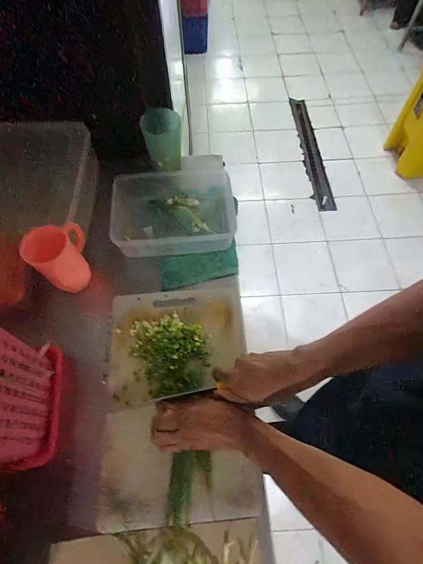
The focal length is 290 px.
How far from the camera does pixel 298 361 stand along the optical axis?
0.394 m

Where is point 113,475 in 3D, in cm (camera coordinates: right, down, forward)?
(-14.5, 28.5, 42.8)

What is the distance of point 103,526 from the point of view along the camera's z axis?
1.294ft

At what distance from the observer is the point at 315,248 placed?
159.1 centimetres

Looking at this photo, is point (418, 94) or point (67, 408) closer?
point (67, 408)

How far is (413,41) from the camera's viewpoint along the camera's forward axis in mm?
2016

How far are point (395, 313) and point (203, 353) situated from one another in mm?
290

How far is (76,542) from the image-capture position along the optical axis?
39.7 cm

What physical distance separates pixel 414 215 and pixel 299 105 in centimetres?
102.6

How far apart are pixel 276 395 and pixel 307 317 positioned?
3.583ft

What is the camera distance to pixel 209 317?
1.736 feet

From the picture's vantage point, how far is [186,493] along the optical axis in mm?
411

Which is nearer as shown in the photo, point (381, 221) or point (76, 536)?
point (76, 536)

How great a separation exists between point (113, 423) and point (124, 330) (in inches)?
5.84

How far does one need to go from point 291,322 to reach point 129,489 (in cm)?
113.3

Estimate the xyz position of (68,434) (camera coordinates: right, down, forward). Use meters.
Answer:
(-0.218, 0.232, 0.442)

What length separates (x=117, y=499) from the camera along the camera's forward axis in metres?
0.412

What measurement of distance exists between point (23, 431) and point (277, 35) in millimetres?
2907

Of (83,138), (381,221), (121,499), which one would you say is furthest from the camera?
(381,221)

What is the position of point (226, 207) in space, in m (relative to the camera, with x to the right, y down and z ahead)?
(0.034, -0.166, 0.650)

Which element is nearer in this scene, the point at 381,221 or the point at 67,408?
the point at 67,408

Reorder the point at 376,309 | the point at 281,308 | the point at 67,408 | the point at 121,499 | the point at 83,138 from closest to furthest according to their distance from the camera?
1. the point at 376,309
2. the point at 121,499
3. the point at 67,408
4. the point at 83,138
5. the point at 281,308

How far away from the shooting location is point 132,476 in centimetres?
42.7
